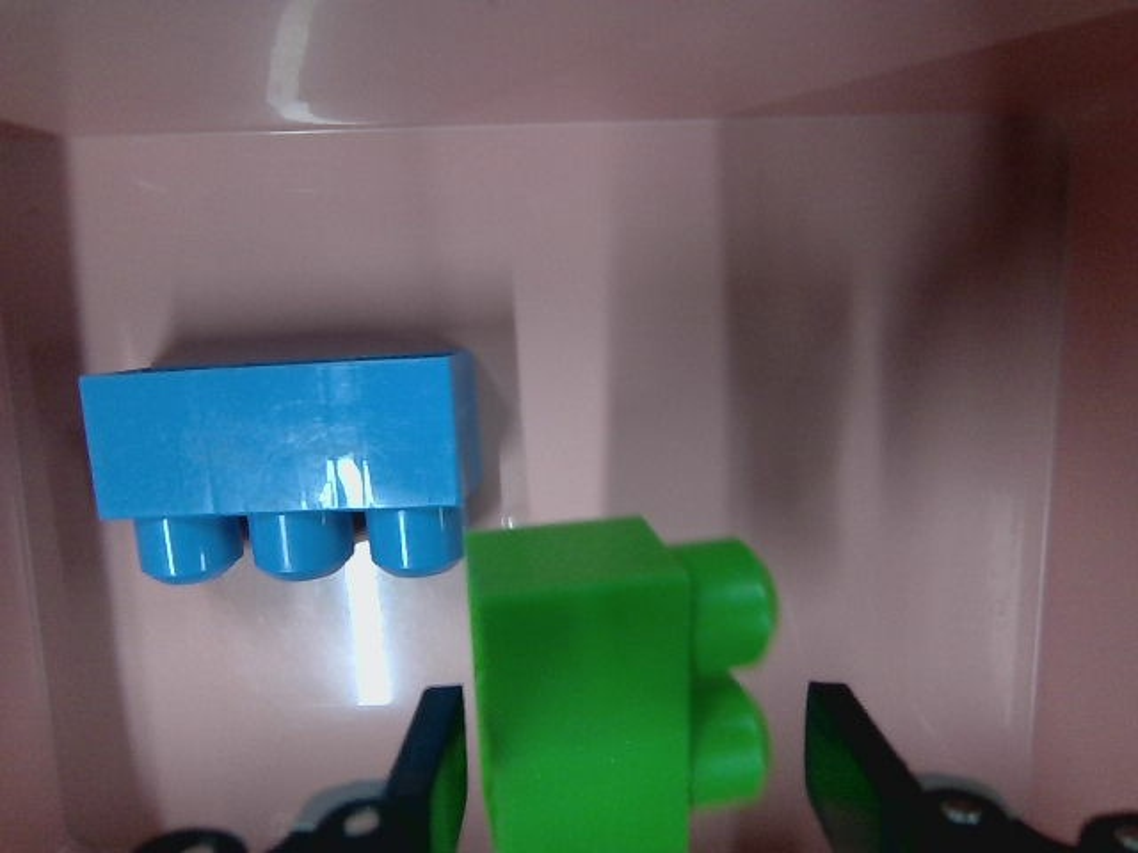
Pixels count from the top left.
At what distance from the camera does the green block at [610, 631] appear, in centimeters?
Approx. 13.3 centimeters
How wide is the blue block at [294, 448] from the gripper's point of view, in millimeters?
Approx. 56 millimeters
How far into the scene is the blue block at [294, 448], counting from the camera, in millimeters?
Approx. 206 millimeters
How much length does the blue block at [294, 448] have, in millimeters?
Approx. 97 millimeters
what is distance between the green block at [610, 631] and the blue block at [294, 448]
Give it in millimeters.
Approx. 109 millimeters
